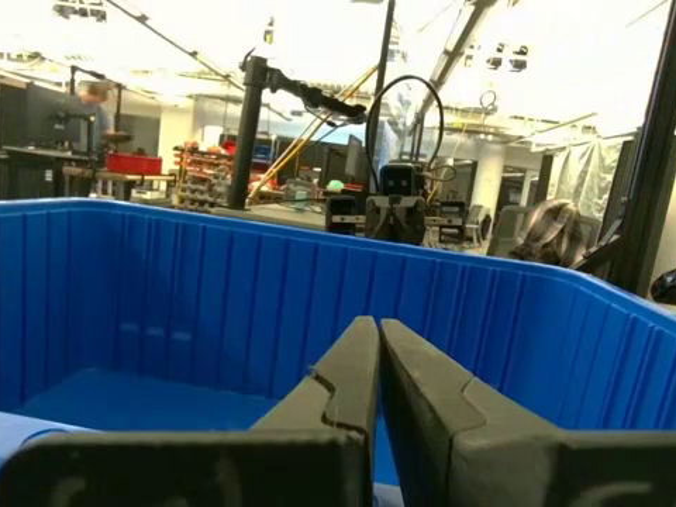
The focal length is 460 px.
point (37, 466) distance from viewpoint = 3 centimeters
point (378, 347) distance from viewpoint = 9 centimeters
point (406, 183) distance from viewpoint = 56 centimeters
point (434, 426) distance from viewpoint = 6 centimeters
